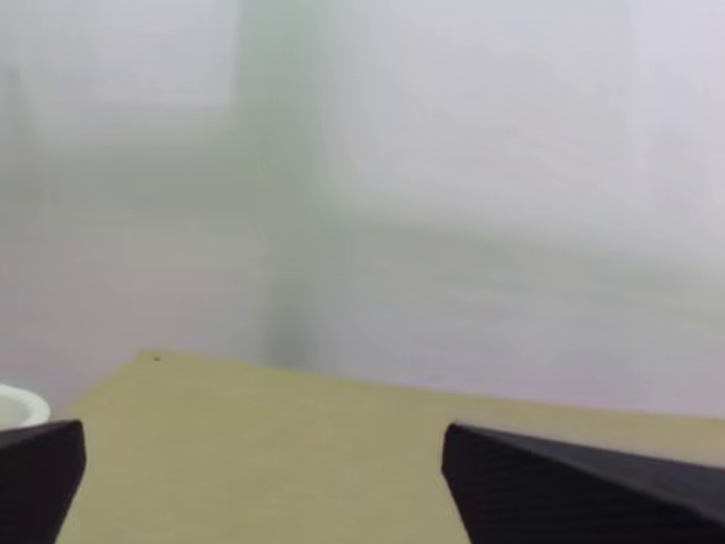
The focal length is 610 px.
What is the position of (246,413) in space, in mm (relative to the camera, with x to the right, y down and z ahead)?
(-90, 112, 469)

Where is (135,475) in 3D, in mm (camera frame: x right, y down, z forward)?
(-140, 129, 352)

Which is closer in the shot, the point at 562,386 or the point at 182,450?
the point at 182,450

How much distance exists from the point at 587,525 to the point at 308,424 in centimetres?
41.3

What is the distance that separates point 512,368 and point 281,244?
0.930ft

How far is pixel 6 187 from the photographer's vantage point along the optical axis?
614 mm

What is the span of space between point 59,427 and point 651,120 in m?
0.665

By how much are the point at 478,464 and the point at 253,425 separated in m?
0.375

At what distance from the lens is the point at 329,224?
640 millimetres

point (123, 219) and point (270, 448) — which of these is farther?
point (123, 219)

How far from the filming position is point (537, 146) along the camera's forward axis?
2.035 ft

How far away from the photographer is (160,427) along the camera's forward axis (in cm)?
42.4

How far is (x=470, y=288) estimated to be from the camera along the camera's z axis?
0.646m

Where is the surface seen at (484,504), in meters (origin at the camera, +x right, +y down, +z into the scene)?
(0.021, 0.038, 0.095)

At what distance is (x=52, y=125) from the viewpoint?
60.1 cm

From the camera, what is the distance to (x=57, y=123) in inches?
23.66

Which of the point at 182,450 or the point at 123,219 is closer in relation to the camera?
the point at 182,450

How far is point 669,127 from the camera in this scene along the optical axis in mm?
607

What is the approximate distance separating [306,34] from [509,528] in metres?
0.588

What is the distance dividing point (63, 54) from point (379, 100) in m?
0.349

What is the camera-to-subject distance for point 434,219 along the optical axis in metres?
0.638
